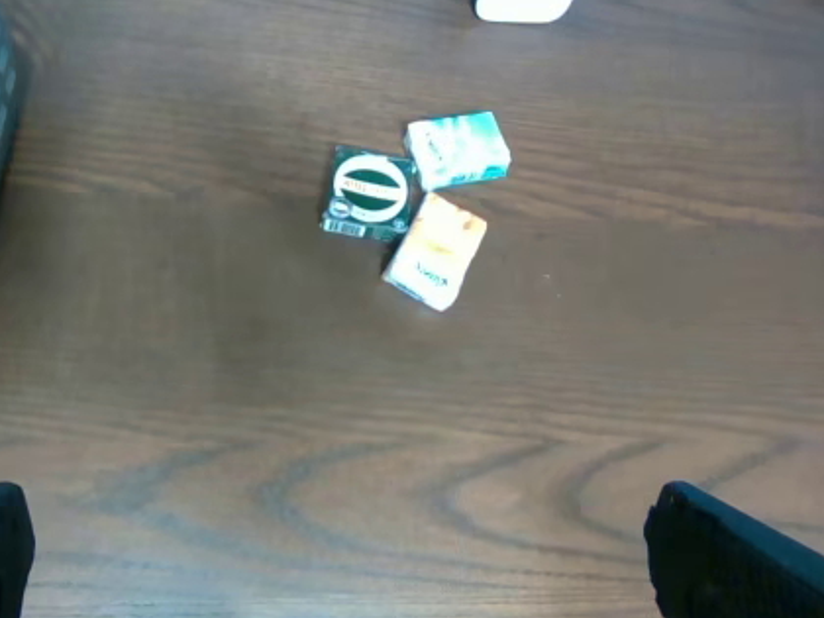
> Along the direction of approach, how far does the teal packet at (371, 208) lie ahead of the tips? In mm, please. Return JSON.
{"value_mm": 384}
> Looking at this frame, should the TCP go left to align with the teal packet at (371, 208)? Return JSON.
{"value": false}
